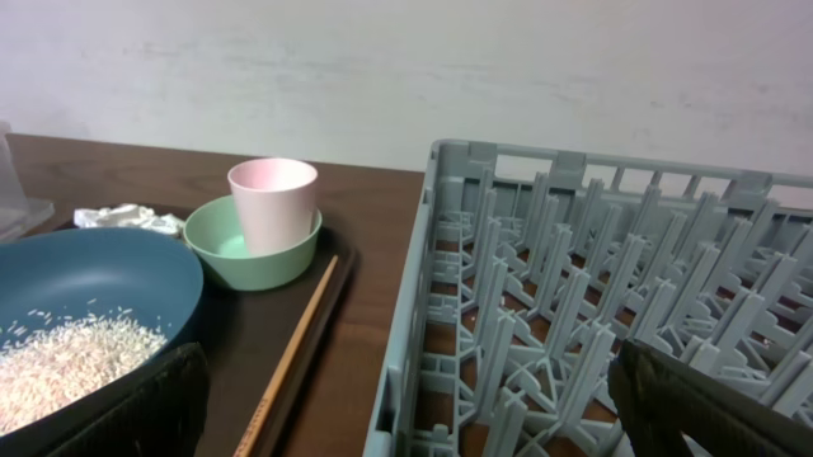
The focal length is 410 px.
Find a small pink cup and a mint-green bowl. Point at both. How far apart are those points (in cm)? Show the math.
Small pink cup: at (281, 227), depth ≈ 35.1 cm
Mint-green bowl: at (244, 272), depth ≈ 33.4 cm
Offset in the image plane ≈ 4.4 cm
Depth offset = 35.1 - 33.4 = 1.7 cm
Distance = √(offset in the image plane² + depth offset²) = √(4.4² + 1.7²) = 4.7 cm
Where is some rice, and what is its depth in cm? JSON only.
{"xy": [71, 357], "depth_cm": 27.9}
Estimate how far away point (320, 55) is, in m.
0.546
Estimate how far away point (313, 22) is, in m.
0.527
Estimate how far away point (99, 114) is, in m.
0.623
